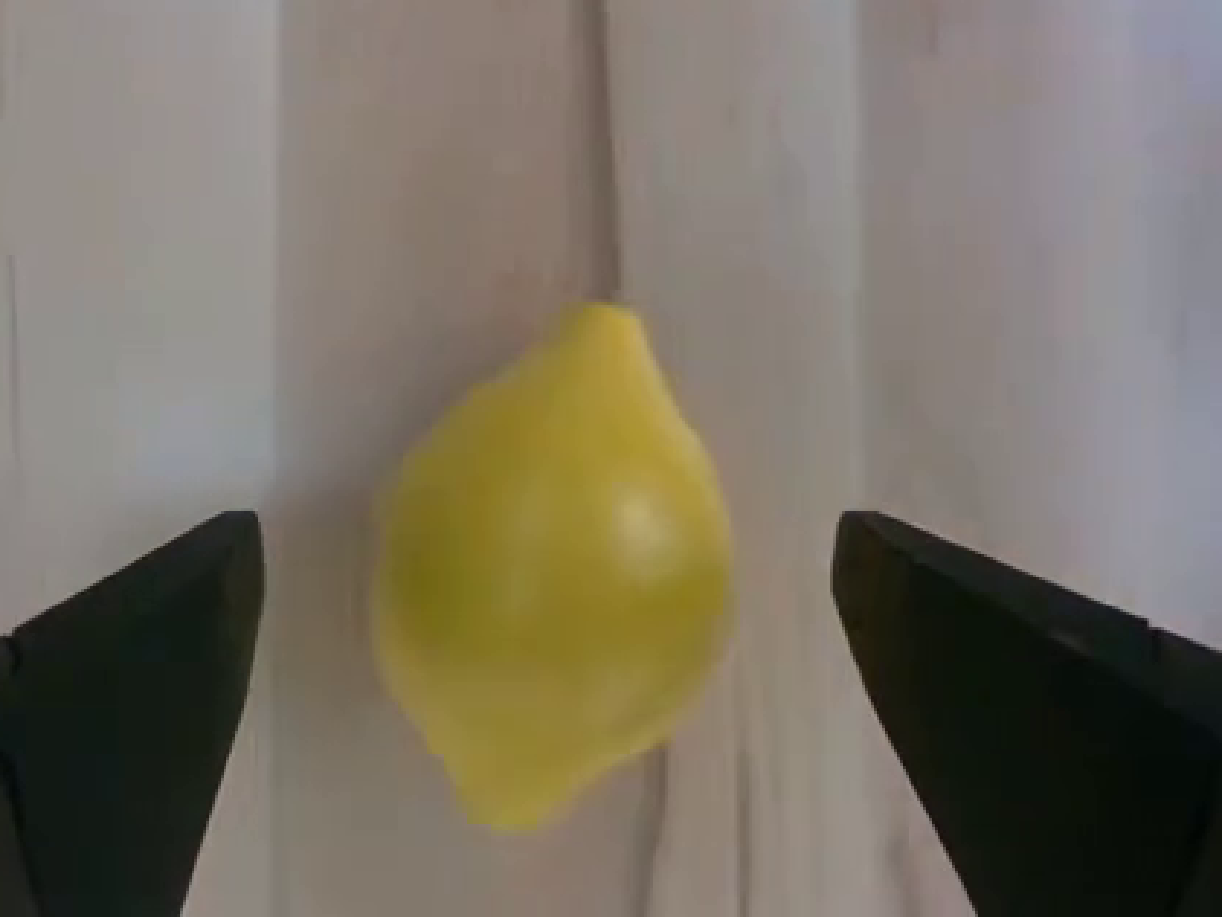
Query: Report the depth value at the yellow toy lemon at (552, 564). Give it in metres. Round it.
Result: It's about 0.10 metres away.
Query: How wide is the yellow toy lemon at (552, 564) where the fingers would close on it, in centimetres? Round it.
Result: The yellow toy lemon at (552, 564): about 5 centimetres.
